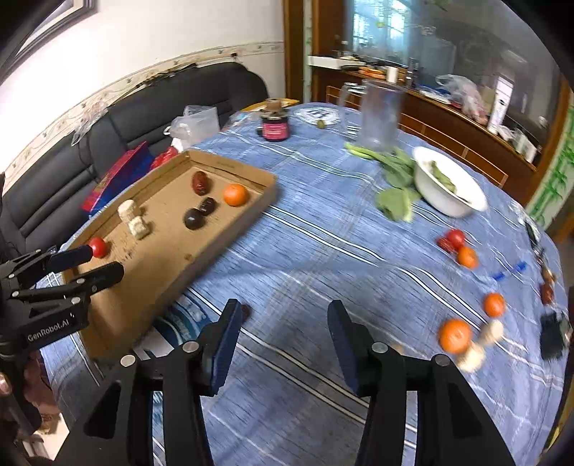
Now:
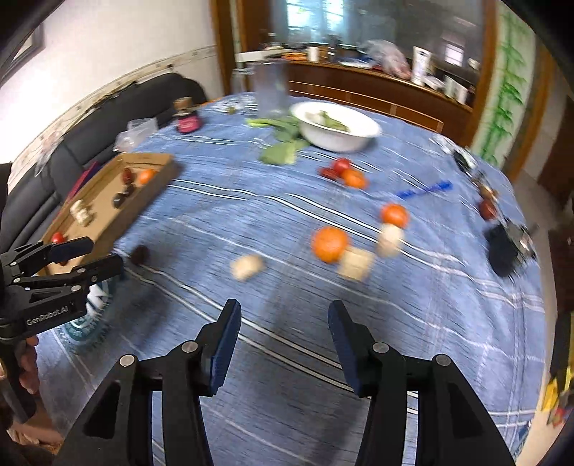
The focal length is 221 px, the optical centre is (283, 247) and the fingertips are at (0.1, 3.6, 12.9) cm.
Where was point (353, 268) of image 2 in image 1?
[471, 363]
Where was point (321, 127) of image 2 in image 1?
[440, 185]
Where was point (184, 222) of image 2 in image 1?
[305, 284]
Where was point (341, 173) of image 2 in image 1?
[458, 249]
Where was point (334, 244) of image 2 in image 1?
[461, 340]
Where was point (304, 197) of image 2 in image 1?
[431, 275]
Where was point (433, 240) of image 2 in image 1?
[513, 328]
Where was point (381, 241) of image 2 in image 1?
[486, 333]
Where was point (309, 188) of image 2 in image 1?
[430, 259]
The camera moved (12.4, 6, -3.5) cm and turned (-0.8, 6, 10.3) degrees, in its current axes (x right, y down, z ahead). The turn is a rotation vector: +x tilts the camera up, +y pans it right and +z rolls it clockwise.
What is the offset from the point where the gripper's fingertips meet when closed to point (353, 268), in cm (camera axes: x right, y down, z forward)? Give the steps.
In image 1: (471, 363)
Lens distortion: too large to triangulate
Estimated depth ≈ 18.8 cm
Right of the camera ≈ 6.2 cm
Down from the camera ≈ 1.9 cm
From the fingertips = (right, down, depth) - fingertips = (6.2, 1.9, 18.8) - (0.1, 3.6, 12.9) = (6.1, -1.7, 5.9) cm
If I closed now, would that point be between the fingertips? no
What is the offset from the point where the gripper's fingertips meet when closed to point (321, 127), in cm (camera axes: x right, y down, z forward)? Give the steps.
In image 1: (440, 185)
Lens distortion: too large to triangulate
Estimated depth ≈ 28.3 cm
Right of the camera ≈ 5.5 cm
Down from the camera ≈ -17.4 cm
From the fingertips = (right, down, depth) - fingertips = (5.5, -17.4, 28.3) - (0.1, 3.6, 12.9) = (5.4, -21.0, 15.4) cm
If I closed now, would that point be between the fingertips? no
